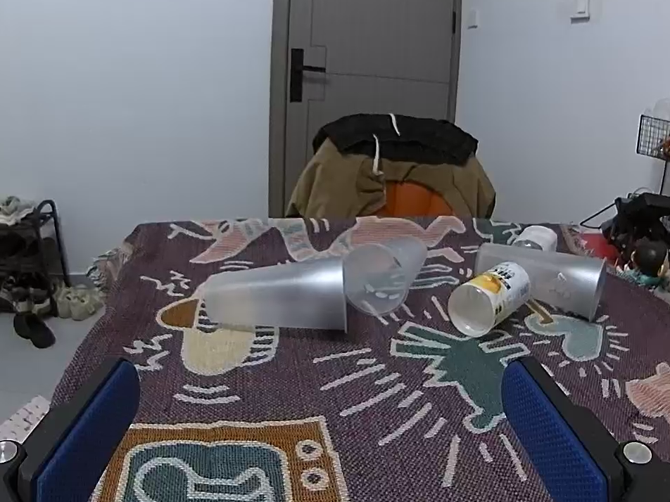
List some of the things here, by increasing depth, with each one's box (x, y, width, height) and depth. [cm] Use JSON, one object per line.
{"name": "frosted plastic cup", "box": [201, 257, 145, 73], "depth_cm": 44.0}
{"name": "frosted plastic cup", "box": [447, 262, 84, 75], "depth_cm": 44.3}
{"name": "frosted plastic cup", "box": [475, 244, 131, 77], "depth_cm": 48.2}
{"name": "frosted plastic cup", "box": [343, 236, 84, 80], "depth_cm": 49.6}
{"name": "brown jacket", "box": [286, 140, 209, 79], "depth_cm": 126.1}
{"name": "black slipper", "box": [13, 312, 42, 37], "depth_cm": 150.7}

